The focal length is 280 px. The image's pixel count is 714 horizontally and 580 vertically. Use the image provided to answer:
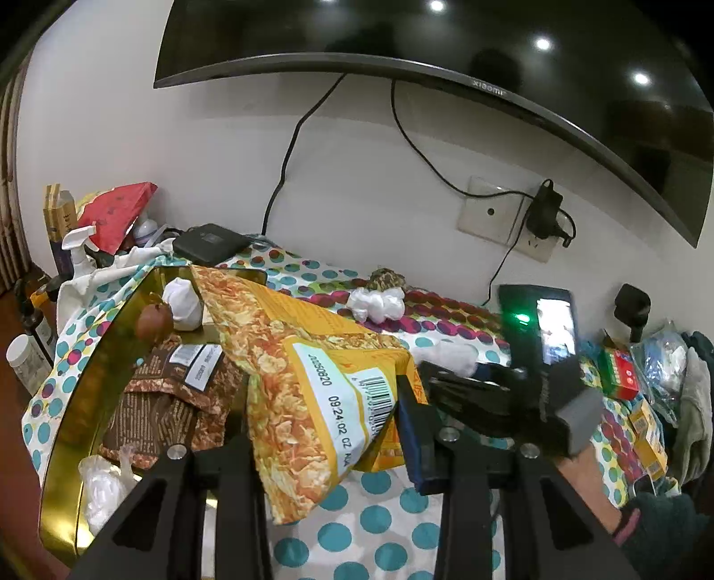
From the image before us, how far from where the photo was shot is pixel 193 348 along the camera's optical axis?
7.28 inches

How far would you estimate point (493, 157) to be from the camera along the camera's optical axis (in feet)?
1.005

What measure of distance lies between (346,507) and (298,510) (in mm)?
135

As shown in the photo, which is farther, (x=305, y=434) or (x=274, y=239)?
(x=274, y=239)

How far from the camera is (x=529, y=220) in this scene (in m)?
0.317

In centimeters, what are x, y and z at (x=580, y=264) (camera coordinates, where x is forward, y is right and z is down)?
(34.5, 39.1, -7.5)

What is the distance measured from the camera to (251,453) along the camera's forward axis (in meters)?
0.073

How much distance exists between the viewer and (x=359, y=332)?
0.449 feet

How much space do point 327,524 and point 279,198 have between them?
0.443 metres

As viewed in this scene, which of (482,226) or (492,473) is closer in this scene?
(492,473)

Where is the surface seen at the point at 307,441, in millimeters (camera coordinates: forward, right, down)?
(71, -13, 38)

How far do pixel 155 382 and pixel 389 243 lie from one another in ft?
1.204

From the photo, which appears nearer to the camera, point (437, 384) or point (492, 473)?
point (492, 473)

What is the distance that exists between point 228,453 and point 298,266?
0.386 m

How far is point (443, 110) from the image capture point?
11.36 inches

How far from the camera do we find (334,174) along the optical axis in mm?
378

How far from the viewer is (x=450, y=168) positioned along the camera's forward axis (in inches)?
13.13

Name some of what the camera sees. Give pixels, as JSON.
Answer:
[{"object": "snack bag", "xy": [312, 383]}, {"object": "gold tray", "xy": [85, 379]}]
